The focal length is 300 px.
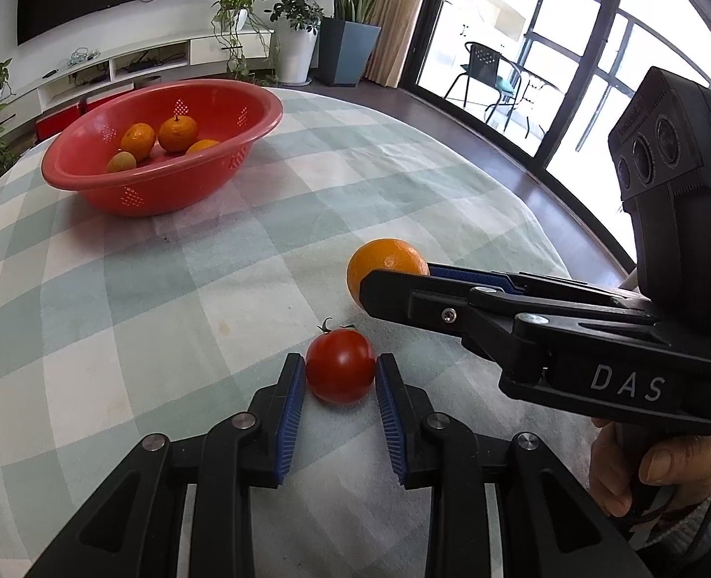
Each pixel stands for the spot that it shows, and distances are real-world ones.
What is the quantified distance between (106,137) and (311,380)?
0.282 meters

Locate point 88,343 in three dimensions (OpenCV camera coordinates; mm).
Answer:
(-141, 30, 111)

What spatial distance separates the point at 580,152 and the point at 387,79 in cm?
163.4

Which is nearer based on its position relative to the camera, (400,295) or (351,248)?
(400,295)

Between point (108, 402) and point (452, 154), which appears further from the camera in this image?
point (452, 154)

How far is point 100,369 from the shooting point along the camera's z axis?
0.351 feet

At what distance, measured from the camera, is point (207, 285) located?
0.500ft

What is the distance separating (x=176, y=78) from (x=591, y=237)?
2996 millimetres

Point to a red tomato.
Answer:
[341, 367]

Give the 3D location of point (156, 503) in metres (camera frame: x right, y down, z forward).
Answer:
(-0.044, 0.049, 0.044)

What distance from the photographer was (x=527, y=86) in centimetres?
224.2

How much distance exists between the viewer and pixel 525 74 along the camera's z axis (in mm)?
2223

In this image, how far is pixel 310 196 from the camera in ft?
0.720

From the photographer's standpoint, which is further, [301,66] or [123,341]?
[301,66]

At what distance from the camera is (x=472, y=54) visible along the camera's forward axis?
1796 millimetres

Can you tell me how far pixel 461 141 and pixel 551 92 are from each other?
1.648m

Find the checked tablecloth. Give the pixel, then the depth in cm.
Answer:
(152,290), 14.1 cm

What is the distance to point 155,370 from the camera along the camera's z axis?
118 mm

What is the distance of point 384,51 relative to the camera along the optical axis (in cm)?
191.1
